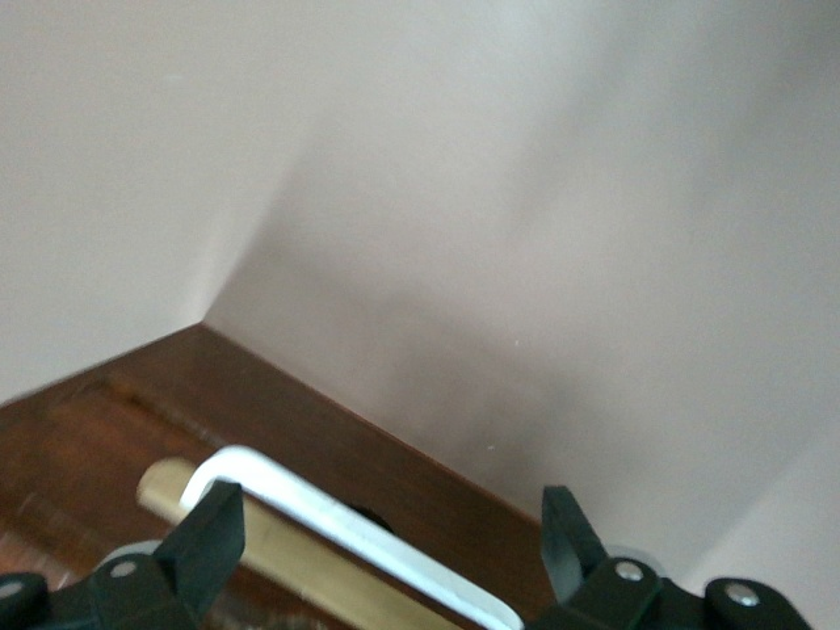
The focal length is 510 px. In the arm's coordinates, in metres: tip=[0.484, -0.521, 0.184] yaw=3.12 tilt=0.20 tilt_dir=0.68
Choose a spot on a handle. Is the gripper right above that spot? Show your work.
Handle: at (355, 533)
Going straight down, the gripper lands at: (453, 347)
Error right in the image: about -0.026 m
Error up in the image: about -0.038 m
Image right, in the arm's axes = (cos(yaw), sin(yaw)) = (cos(3.12), sin(3.12)) = (-1.000, 0.022)
Image up, in the arm's axes = (-sin(yaw), cos(yaw)) = (-0.022, -1.000)
Move = error right * image right + error up * image up = -0.026 * (-1.000, 0.022) + (-0.038) * (-0.022, -1.000) = (0.027, 0.037) m
New position = tip + move = (0.484, -0.521) + (0.027, 0.037) = (0.511, -0.484) m
Distance to move = sqrt(0.027^2 + 0.037^2) = 0.046 m
Lined up (within 0.02 m)? 0.046 >= 0.02, so no
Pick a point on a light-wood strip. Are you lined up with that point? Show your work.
Light-wood strip: at (295, 565)
Going straight down, the gripper lands at: (453, 347)
Error right in the image: about -0.053 m
Error up in the image: about -0.055 m
Image right, in the arm's axes = (cos(yaw), sin(yaw)) = (cos(3.12), sin(3.12)) = (-1.000, 0.022)
Image up, in the arm's axes = (-sin(yaw), cos(yaw)) = (-0.022, -1.000)
Move = error right * image right + error up * image up = -0.053 * (-1.000, 0.022) + (-0.055) * (-0.022, -1.000) = (0.054, 0.054) m
New position = tip + move = (0.484, -0.521) + (0.054, 0.054) = (0.538, -0.467) m
Distance to move = sqrt(0.054^2 + 0.054^2) = 0.076 m
Lined up (within 0.02 m)? 0.076 >= 0.02, so no
